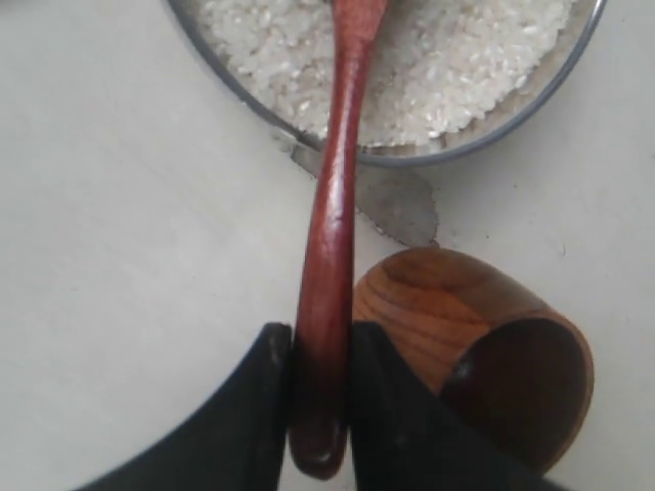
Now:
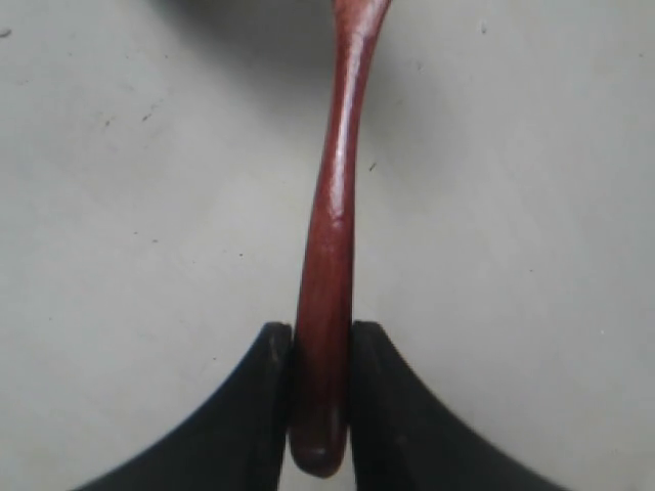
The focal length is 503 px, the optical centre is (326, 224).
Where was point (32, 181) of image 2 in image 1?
out of view
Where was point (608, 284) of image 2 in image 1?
out of view
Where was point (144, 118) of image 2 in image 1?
hidden
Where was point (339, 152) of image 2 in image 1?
moved
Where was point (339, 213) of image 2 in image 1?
moved
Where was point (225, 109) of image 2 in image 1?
hidden
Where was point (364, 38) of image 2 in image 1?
moved
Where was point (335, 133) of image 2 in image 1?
moved
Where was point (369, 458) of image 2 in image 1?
on the gripper
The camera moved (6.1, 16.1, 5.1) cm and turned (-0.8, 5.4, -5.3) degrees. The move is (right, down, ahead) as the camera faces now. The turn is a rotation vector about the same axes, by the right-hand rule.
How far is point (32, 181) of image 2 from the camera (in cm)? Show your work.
Match in image 1: out of view, so can't triangulate
Depth by eye ≈ 19.0 cm
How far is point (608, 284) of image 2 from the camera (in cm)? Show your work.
Match in image 1: out of view, so can't triangulate
Depth by eye ≈ 35.2 cm
